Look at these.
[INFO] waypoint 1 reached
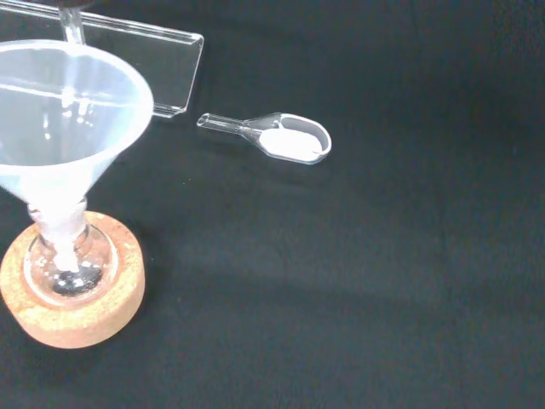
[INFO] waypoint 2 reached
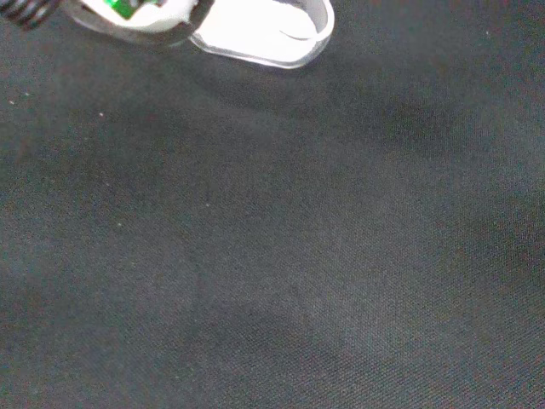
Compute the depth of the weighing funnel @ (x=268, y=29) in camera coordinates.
20.0 cm.
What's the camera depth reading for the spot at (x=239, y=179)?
17.8 cm.
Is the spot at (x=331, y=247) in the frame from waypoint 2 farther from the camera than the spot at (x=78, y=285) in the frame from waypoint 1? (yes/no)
No.
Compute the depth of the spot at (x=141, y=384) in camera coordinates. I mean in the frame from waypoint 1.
30.7 cm.
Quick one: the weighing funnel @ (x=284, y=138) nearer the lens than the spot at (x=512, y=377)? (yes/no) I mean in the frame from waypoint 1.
No.
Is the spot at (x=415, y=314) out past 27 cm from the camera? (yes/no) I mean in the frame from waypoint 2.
No.
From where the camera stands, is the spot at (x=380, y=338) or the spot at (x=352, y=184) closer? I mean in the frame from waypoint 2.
The spot at (x=380, y=338).
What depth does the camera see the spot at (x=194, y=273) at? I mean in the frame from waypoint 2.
16.1 cm.
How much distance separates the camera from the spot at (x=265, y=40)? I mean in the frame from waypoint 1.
49.1 cm.
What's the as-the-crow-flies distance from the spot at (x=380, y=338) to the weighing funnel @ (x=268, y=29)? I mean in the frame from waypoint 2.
12.1 cm.
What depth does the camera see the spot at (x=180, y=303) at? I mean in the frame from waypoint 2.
15.6 cm.
